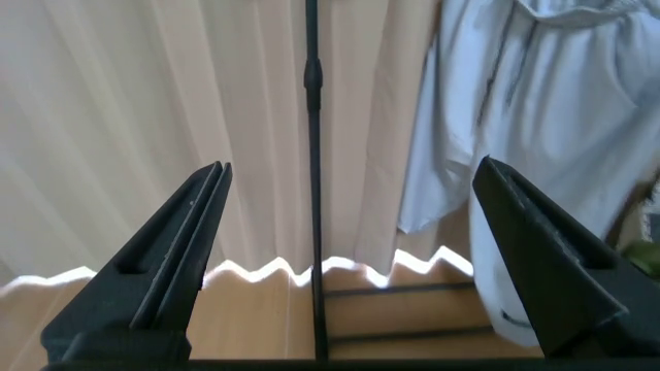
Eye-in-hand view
how far away is pixel <271, 193> from the camera in this shot
I need it in cm. Roughly is fine. Digits only. -> 82
Which is the far one, pixel <84, 109> or pixel <382, 260>? -> pixel <382, 260>
How far is pixel <436, 325> from where the picture was taken? I need it in cm. Roughly is fine. Digits only. -> 95
How far does pixel <175, 114> lie from the point of view of this shot? I need it in cm. Roughly is fine. Digits only. -> 68
Quick one: depth of pixel <60, 46>? I need it in cm. Roughly is fine. Digits only. -> 59
how far away is pixel <548, 186> from the camera in this shot
I need it in cm. Roughly is fine. Digits only. -> 54
